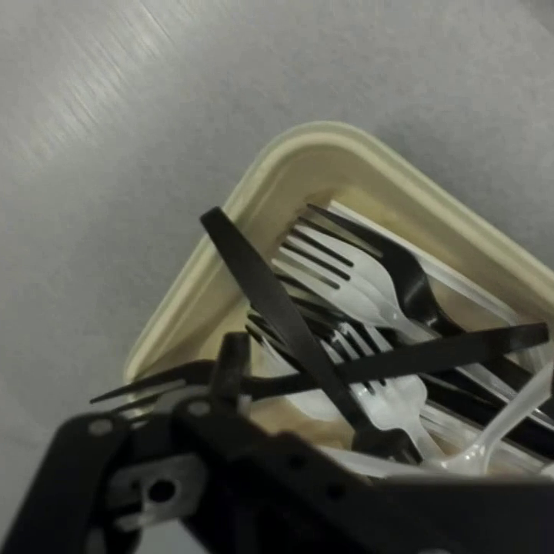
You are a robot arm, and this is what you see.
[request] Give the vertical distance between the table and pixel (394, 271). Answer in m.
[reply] around 0.020 m
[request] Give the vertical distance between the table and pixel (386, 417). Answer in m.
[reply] around 0.031 m
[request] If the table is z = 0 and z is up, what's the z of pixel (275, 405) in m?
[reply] around 0.028 m
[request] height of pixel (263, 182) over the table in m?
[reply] around 0.049 m
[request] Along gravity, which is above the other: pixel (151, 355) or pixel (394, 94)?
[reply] pixel (151, 355)
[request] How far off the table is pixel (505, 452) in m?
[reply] around 0.024 m
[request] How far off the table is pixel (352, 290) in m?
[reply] around 0.028 m
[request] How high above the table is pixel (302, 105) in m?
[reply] around 0.000 m
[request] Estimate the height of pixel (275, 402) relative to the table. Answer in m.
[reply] around 0.028 m
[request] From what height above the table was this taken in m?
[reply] around 0.228 m
